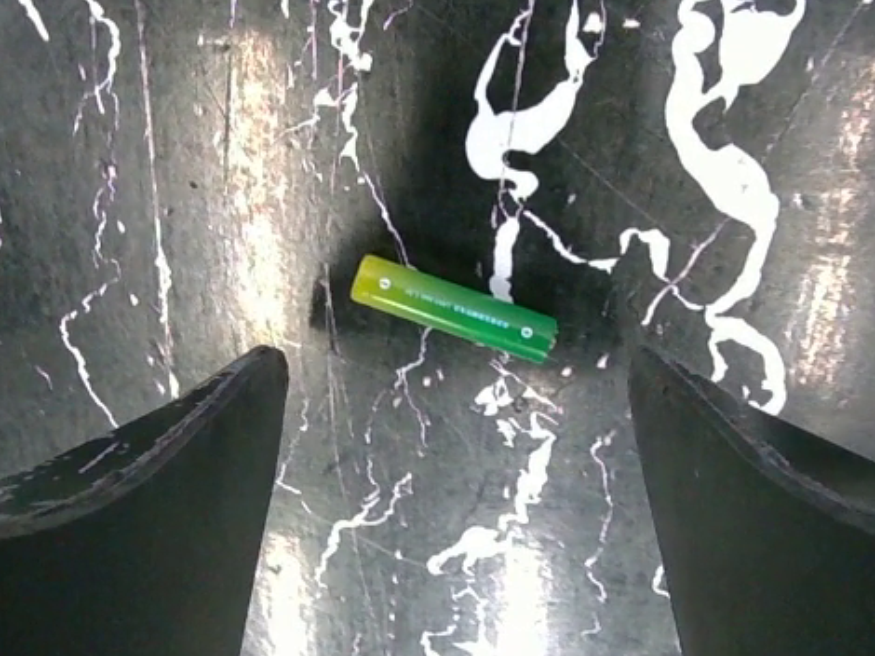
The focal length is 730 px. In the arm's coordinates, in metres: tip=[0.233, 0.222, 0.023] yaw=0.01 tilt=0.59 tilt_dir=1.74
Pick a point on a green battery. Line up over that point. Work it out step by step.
Green battery: at (401, 291)
Going straight down, the gripper lands at: (468, 344)
Error right in the picture: about -0.013 m
Error up in the picture: about 0.015 m
Picture right, in the arm's axes = (cos(yaw), sin(yaw)) = (cos(0.01), sin(0.01)) = (1.000, 0.010)
Picture up, in the arm's axes = (-sin(yaw), cos(yaw)) = (-0.010, 1.000)
Move = error right * picture right + error up * picture up = -0.013 * (1.000, 0.010) + 0.015 * (-0.010, 1.000) = (-0.013, 0.015) m
New position = tip + move = (0.233, 0.222) + (-0.013, 0.015) = (0.220, 0.237) m
Distance to move = sqrt((-0.013)^2 + 0.015^2) = 0.01985 m
Already lined up (within 0.02 m)? 0.01985 < 0.02, so yes
